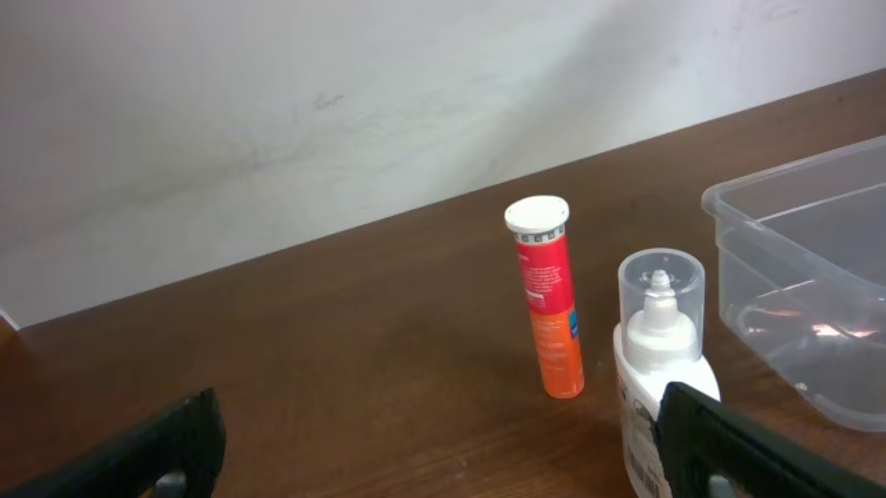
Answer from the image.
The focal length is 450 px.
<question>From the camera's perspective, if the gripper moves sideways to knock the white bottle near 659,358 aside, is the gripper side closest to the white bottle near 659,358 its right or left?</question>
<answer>right</answer>
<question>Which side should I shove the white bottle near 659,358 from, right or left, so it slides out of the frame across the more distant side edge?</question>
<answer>right</answer>
